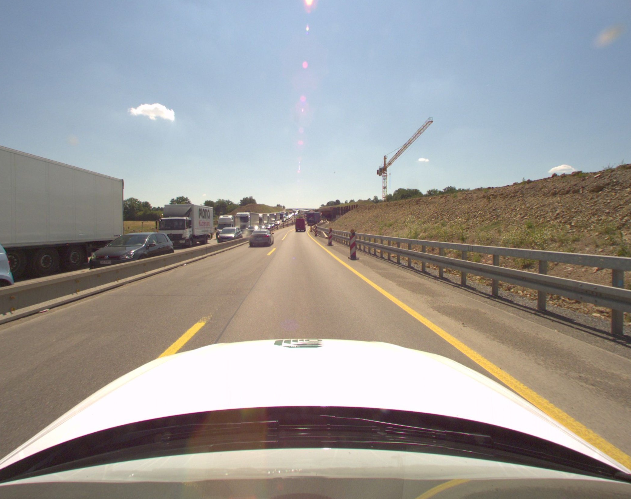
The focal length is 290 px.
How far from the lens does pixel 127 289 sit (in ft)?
24.9

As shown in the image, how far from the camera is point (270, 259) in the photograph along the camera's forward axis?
1480cm

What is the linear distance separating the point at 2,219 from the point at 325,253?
1427 cm

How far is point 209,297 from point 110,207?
977 cm

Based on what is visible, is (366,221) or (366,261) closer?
(366,261)

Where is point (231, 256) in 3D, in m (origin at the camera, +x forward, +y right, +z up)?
(16.25, -4.78, -0.39)

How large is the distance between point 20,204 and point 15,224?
25.3 inches

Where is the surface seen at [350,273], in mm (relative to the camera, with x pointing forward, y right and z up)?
(10341, 1174, -797)

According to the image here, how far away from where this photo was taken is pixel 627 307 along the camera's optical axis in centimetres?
436

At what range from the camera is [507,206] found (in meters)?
18.9

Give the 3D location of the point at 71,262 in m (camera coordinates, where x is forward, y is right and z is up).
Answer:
(10.77, -9.48, -0.52)

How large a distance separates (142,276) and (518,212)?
61.8 feet

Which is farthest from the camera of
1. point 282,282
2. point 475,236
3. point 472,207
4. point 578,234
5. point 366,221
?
point 366,221

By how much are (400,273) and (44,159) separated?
12830 millimetres

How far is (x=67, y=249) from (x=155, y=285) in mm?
5611

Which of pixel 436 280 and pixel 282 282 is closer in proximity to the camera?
pixel 282 282

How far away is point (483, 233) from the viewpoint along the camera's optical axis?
17.3 meters

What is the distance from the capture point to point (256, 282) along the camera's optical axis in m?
8.47

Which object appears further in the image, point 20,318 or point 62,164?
point 62,164

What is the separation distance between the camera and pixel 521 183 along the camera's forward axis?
2078 cm

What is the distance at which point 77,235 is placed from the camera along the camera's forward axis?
35.5 feet

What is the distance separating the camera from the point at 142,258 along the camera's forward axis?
10716mm

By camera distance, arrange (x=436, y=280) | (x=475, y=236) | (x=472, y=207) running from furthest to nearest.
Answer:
(x=472, y=207) > (x=475, y=236) > (x=436, y=280)
